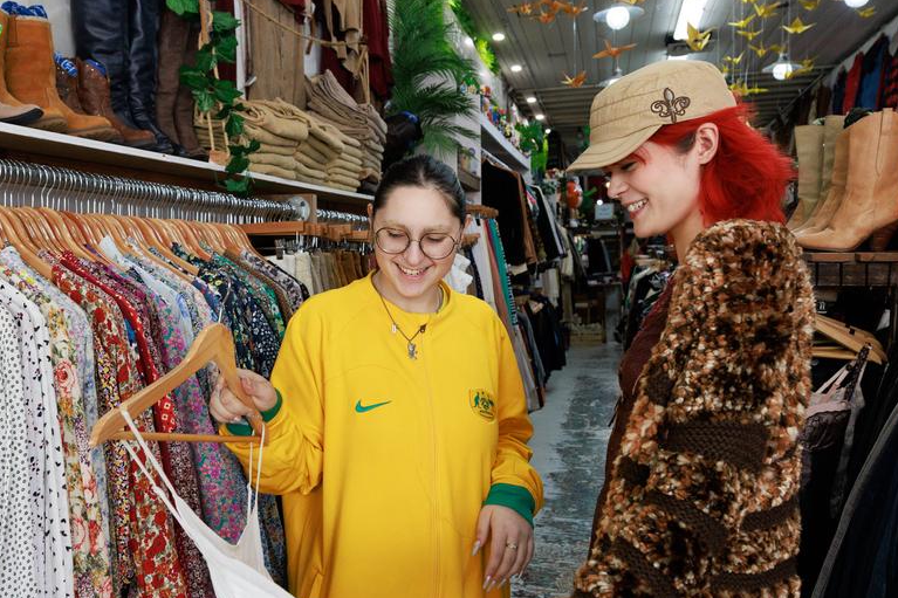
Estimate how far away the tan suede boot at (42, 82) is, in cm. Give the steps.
Edge pixels: (10, 15), (85, 137)
Real size: about 36.7 cm
Apparent size = sqrt((85 - 10)^2 + (137 - 15)^2) = 143 px
Focal length: about 800 px
Depth = focal length * real size / apparent size = 800 * 36.7 / 143 = 205.3 cm
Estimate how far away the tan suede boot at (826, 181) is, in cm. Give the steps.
Edge pixels: (841, 122), (813, 234)
Real size: about 33.3 cm
Apparent size = sqrt((841 - 813)^2 + (234 - 122)^2) = 115 px
Depth = focal length * real size / apparent size = 800 * 33.3 / 115 = 231.7 cm
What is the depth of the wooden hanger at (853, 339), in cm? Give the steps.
Edge pixels: (811, 349), (886, 355)
Real size: about 18.8 cm
Apparent size = sqrt((886 - 811)^2 + (355 - 349)^2) = 75 px
Depth = focal length * real size / apparent size = 800 * 18.8 / 75 = 200.5 cm
